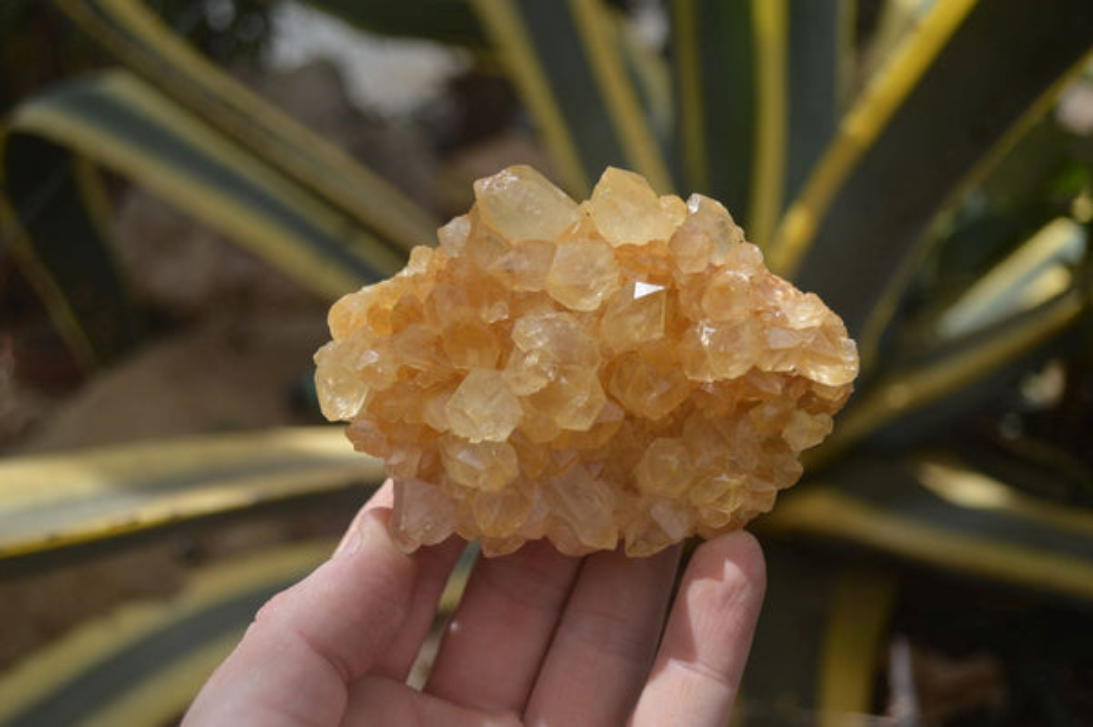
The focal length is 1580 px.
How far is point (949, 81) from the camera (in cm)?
78.9
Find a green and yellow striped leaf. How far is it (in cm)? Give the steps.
Location: (957, 376)
Endpoints: (811, 456), (1092, 303)
Size in the image = sqrt((1092 - 811)^2 + (456 - 303)^2) = 320 px
Actual size: about 19.0 cm
Distance = focal length * actual size / size in the image = 1580 * 19.0 / 320 = 93.8 cm
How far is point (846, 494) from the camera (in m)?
0.890
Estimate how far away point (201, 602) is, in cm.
86.3
